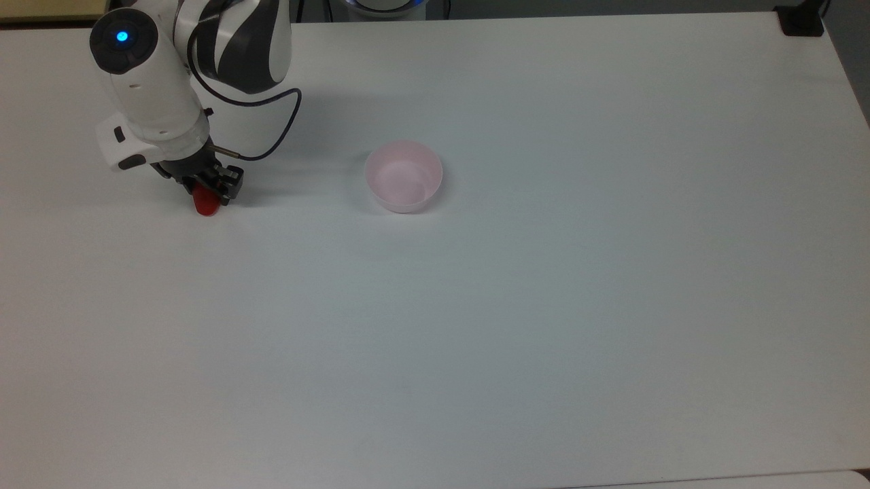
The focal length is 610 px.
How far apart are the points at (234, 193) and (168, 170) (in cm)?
10.1
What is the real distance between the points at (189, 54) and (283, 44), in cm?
10.3
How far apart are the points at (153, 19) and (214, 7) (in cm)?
7.4
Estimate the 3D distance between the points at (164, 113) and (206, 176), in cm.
18.2
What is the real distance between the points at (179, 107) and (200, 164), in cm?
12.9
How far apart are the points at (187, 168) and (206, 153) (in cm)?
3.0
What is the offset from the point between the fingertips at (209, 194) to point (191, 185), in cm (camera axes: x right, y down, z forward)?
-2.3, -1.2, -1.2
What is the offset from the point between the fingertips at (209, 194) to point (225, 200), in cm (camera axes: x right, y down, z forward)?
3.1, 1.0, -1.8
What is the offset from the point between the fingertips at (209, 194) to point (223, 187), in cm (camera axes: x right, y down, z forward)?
3.8, -0.6, -4.8
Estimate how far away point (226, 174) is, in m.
0.840
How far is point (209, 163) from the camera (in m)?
0.813
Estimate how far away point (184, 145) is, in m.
0.732
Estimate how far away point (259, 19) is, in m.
0.664
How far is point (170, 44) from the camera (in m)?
0.632
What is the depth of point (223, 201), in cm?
91.4
